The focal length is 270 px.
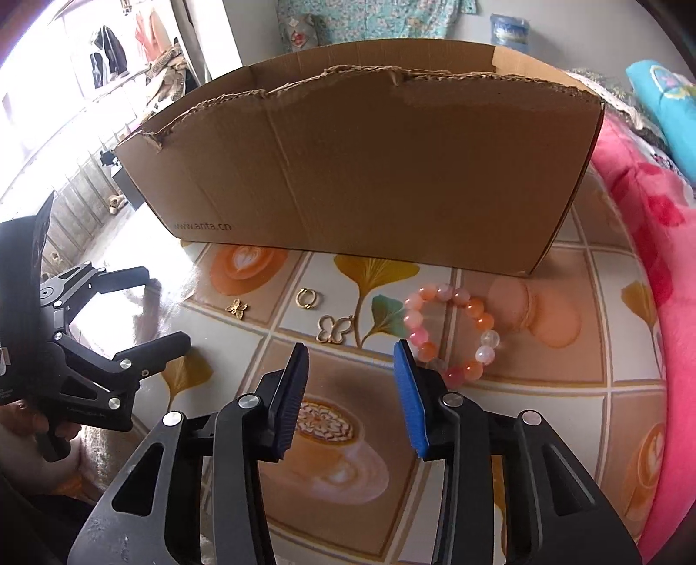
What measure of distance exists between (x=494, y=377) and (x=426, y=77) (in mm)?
132

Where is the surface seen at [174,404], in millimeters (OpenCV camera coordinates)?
(-113, 74, 126)

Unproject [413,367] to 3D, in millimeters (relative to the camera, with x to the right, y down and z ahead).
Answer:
(22, 31, 97)

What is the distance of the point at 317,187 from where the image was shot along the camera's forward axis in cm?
12.7

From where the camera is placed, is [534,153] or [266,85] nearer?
[534,153]

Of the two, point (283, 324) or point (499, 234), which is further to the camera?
point (283, 324)

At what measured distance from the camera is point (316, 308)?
0.152m

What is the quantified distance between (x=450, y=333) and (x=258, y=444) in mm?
104

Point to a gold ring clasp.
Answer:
(307, 299)

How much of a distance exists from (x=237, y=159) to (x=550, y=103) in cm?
14.5

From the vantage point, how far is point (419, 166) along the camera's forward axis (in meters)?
0.102

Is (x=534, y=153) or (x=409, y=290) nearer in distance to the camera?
(x=534, y=153)

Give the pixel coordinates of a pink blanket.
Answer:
[653,244]

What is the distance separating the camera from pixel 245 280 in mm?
173

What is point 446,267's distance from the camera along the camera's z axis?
6.06 inches

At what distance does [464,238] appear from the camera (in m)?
0.130

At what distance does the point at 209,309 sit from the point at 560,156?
0.214 m

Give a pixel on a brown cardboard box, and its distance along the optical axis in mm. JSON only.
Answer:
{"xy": [370, 165], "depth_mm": 108}

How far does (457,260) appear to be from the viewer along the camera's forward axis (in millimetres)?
145

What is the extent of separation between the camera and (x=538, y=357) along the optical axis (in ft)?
0.367

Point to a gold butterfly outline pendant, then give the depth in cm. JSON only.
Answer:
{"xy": [334, 329], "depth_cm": 14.2}

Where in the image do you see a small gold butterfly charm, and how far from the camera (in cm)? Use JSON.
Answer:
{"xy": [237, 307], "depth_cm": 16.0}

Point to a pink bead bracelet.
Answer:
[453, 330]
